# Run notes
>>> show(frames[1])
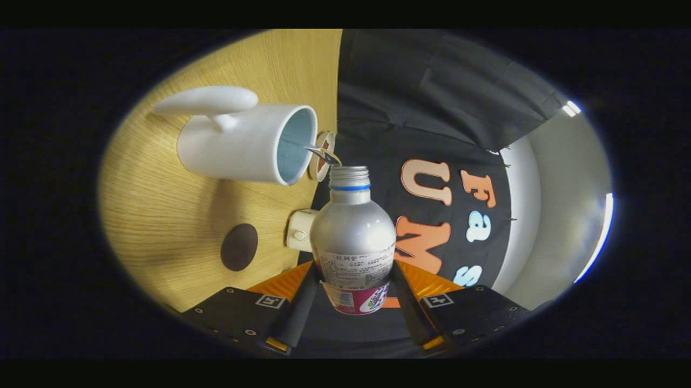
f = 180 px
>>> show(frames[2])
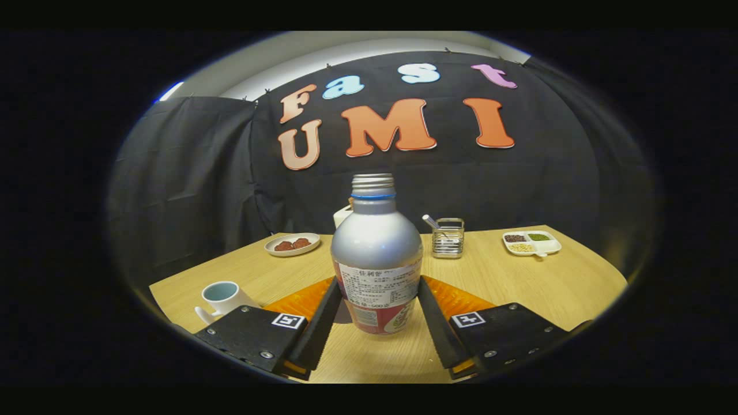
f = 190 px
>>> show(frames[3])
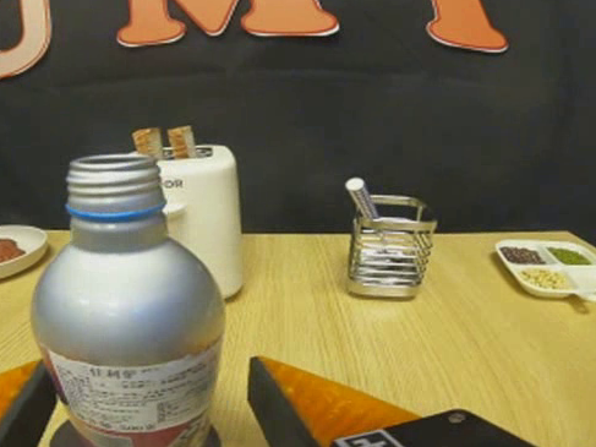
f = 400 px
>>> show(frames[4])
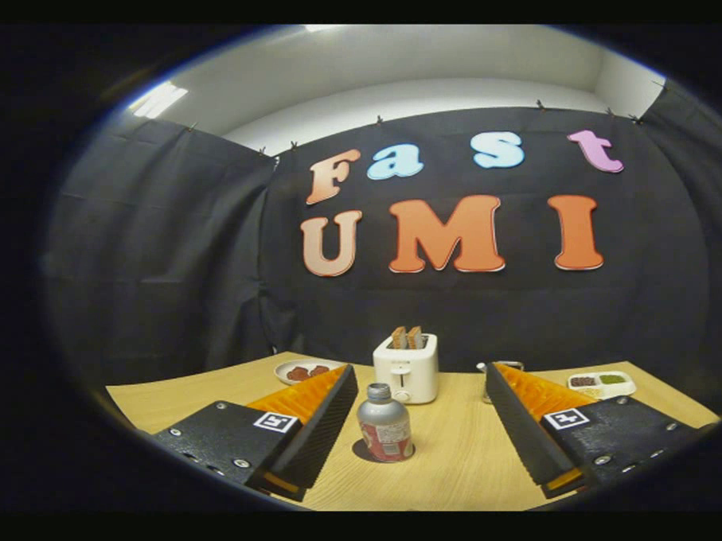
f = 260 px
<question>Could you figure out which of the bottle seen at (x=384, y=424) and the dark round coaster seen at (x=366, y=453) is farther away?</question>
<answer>The dark round coaster</answer>
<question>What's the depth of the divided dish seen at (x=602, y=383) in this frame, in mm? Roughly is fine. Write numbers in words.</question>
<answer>Three hundred sixty-two millimetres</answer>
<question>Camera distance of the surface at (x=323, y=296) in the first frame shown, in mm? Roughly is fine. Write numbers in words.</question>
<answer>Six hundred ninety-eight millimetres</answer>
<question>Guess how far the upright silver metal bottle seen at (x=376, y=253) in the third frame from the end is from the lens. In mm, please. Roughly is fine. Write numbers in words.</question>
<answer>One hundred five millimetres</answer>
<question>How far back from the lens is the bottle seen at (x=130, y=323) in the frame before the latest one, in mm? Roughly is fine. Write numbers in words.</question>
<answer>One hundred ten millimetres</answer>
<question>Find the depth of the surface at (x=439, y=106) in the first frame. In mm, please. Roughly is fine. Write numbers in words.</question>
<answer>Six hundred seventy-seven millimetres</answer>
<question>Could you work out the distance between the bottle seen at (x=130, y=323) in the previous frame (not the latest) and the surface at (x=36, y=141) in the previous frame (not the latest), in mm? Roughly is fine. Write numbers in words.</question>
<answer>Seven hundred fifty-three millimetres</answer>
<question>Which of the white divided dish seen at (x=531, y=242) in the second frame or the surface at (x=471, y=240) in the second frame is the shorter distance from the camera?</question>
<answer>The white divided dish seen at (x=531, y=242) in the second frame</answer>
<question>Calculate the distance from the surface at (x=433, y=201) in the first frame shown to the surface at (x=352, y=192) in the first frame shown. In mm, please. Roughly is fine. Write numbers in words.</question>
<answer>Eight hundred seven millimetres</answer>
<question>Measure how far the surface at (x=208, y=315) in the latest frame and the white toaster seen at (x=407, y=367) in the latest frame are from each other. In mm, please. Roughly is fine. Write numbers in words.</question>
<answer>Eight hundred twenty-six millimetres</answer>
